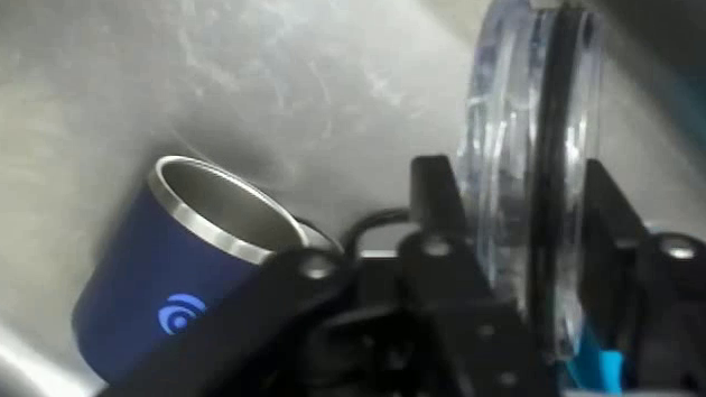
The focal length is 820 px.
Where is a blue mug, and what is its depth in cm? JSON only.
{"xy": [204, 225], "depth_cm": 37.7}
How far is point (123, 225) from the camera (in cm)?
41.7
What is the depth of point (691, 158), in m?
0.483
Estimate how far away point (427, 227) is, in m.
0.141
